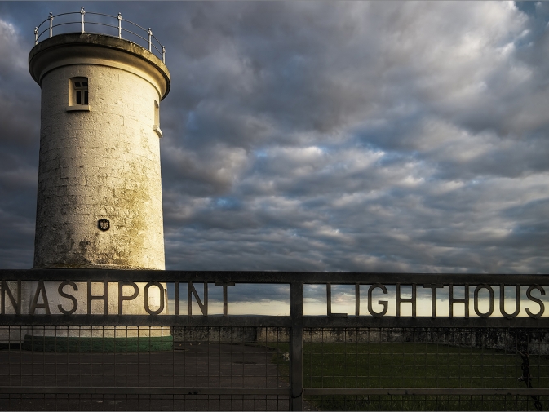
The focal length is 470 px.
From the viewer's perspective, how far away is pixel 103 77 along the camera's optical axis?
1843cm

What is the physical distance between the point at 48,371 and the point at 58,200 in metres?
6.93

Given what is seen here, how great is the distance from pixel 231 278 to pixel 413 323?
284 cm

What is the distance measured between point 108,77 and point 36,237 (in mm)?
7042

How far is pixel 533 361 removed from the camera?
16.0 meters

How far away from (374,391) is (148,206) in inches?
556

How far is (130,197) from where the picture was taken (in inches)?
725

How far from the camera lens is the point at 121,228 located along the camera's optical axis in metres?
18.0

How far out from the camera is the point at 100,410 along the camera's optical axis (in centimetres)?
846

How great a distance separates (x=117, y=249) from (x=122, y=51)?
25.4 feet

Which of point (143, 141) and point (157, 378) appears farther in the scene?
point (143, 141)

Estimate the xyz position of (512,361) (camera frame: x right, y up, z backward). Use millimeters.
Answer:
(8240, -5393, -16301)

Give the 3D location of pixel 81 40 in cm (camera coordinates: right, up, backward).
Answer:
(-737, 631, -1786)

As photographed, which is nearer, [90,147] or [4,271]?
[4,271]

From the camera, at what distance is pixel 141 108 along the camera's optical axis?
19.3 metres

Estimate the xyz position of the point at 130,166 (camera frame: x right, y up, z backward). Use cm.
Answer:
(-571, 159, -1864)

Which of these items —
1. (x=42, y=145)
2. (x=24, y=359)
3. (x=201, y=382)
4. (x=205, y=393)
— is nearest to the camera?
(x=205, y=393)

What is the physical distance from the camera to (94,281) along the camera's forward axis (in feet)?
23.3

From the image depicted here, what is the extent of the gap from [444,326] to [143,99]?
15953 millimetres

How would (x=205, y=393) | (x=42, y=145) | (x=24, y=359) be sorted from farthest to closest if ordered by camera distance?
1. (x=42, y=145)
2. (x=24, y=359)
3. (x=205, y=393)

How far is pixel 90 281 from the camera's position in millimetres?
7042

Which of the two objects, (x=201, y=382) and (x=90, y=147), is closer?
(x=201, y=382)

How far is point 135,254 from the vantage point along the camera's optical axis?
59.9 ft
